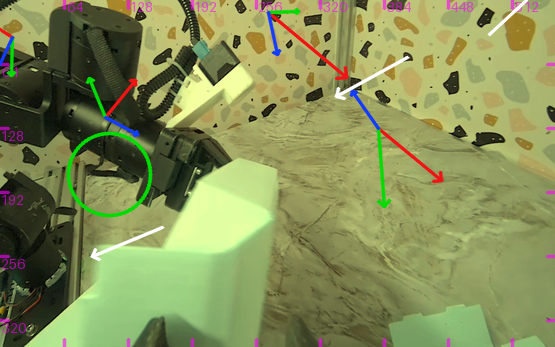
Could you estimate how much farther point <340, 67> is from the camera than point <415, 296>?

479 mm

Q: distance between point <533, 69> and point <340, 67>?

413 mm

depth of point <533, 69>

546 mm

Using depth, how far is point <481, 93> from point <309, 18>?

400 mm

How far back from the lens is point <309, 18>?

773 mm

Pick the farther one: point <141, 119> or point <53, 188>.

Point <53, 188>

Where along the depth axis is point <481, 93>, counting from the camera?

620 mm

